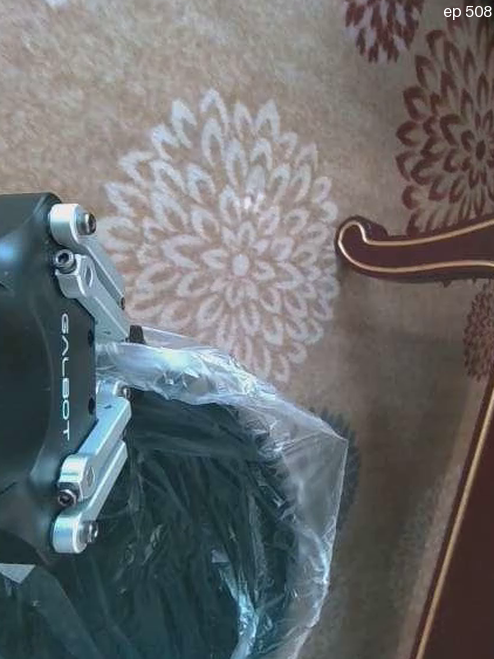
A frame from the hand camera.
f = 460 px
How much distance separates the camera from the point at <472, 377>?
119.9 cm

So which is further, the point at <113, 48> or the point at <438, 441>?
the point at <438, 441>

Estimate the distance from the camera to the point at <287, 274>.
73.7 cm

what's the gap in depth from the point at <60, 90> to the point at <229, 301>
19.2 cm

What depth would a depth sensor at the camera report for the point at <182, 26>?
55.3 cm

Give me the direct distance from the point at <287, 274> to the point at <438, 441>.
70.2 cm

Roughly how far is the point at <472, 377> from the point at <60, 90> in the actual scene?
112.4 cm

